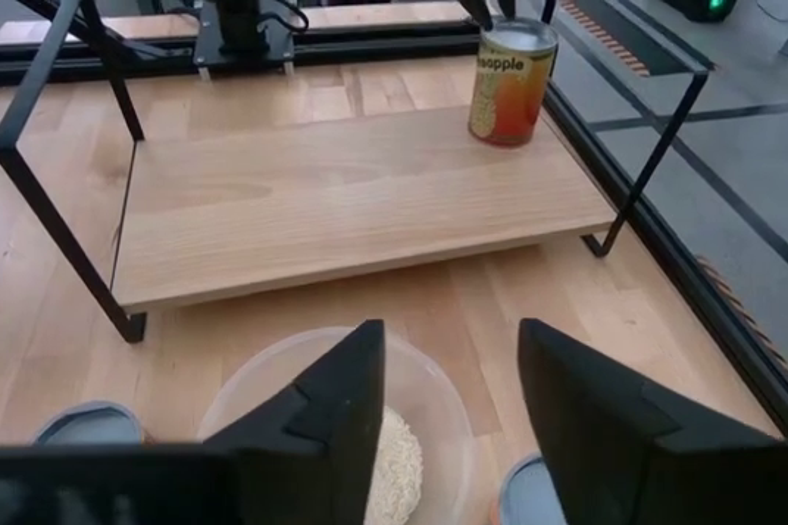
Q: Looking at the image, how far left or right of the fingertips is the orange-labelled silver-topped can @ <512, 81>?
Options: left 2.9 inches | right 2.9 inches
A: right 2.9 inches
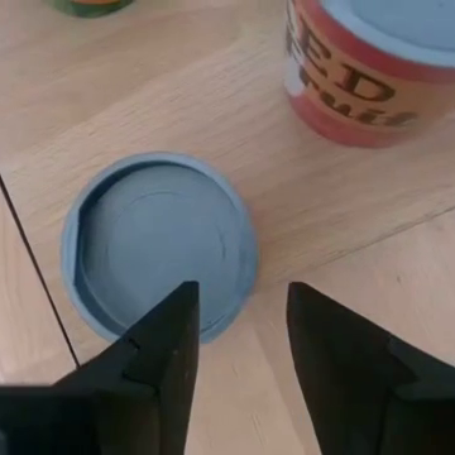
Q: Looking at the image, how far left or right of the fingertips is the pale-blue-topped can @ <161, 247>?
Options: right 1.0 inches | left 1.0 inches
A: left 1.0 inches
